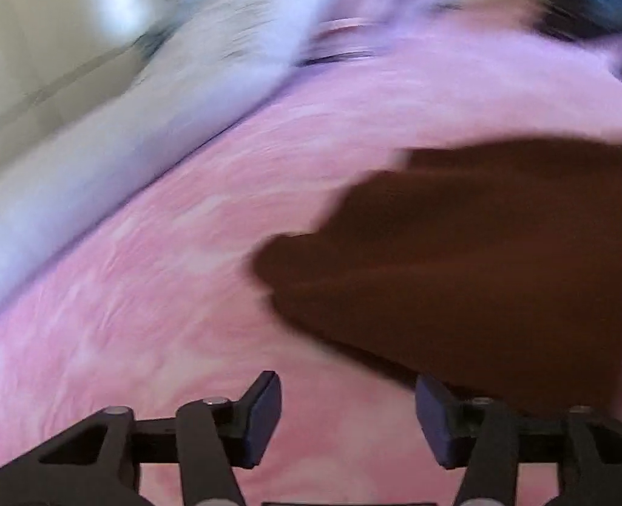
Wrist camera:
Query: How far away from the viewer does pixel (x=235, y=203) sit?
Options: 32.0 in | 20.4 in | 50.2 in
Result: 20.4 in
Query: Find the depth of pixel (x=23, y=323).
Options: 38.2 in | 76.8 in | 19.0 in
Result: 19.0 in
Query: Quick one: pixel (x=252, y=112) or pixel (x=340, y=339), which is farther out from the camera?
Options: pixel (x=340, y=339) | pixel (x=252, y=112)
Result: pixel (x=252, y=112)
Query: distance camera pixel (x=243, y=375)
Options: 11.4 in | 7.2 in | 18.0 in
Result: 11.4 in
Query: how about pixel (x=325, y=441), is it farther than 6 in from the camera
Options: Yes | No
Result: Yes
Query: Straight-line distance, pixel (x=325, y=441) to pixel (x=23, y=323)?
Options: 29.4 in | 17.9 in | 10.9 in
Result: 17.9 in
